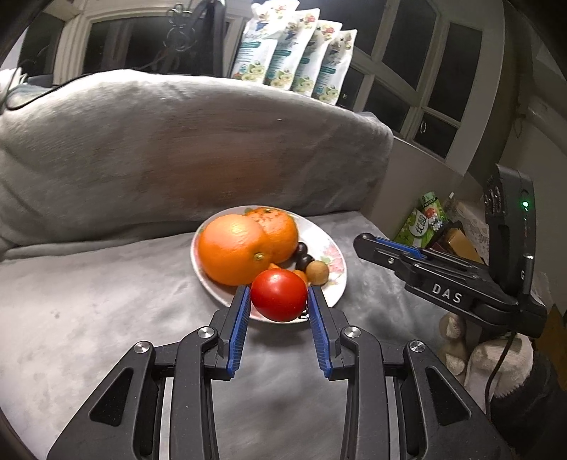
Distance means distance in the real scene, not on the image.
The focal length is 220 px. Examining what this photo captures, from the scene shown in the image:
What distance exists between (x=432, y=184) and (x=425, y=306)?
0.556 m

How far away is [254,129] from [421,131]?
1.964 meters

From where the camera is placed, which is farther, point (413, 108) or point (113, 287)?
point (413, 108)

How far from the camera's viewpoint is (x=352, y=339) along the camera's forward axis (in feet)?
0.240

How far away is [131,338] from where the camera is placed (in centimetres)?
14.8

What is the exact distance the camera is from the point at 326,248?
0.283 metres

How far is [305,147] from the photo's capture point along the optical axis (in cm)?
28.8

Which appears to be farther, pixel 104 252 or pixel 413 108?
pixel 413 108

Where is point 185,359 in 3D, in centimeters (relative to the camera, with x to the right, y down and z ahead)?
(-3.3, 4.3, 6.2)

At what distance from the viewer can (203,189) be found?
245 millimetres

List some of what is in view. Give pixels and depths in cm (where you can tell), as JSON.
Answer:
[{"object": "floral plate", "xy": [335, 279], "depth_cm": 24.1}, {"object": "brown longan", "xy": [316, 271], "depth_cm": 22.6}, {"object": "sofa seat", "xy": [88, 301]}, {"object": "red cherry tomato", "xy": [279, 294], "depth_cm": 11.3}]

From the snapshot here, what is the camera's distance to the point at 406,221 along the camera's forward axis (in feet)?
2.233

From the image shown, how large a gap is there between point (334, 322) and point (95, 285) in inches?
9.39

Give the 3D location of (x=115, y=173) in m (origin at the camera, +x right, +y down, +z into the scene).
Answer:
(-0.166, -0.063, 0.169)

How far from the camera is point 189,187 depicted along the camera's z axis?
0.232 metres

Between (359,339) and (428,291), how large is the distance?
7.5 centimetres

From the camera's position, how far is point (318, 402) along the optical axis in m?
0.147

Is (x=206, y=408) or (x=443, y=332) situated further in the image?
(x=443, y=332)
